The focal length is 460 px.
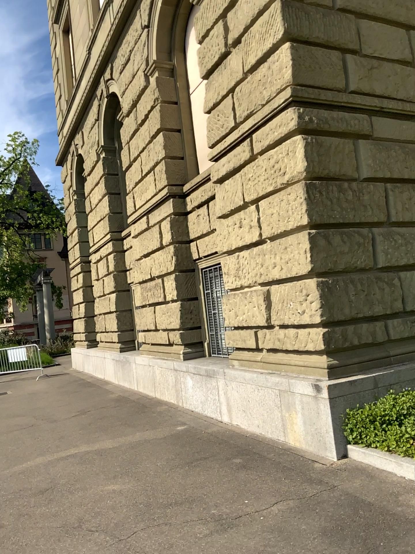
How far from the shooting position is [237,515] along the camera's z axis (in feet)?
11.3

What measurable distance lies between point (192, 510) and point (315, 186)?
329cm

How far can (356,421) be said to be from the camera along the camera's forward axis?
4.34 m

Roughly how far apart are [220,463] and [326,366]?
1435mm

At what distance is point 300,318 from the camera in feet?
15.6

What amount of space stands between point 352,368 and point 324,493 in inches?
55.6

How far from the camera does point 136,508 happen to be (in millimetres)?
3713

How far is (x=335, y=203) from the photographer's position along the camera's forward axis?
16.0ft

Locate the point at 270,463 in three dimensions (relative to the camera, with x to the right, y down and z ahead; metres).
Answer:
(0.61, 1.84, 4.40)

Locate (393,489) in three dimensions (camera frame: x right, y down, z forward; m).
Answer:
(1.47, 1.71, 3.61)

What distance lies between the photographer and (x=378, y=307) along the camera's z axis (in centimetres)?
482

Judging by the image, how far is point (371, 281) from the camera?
4.86 meters

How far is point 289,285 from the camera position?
488 cm

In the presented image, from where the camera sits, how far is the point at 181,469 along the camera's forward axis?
4.43 metres

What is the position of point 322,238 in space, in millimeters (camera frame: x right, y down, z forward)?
(1209, -344, 4801)
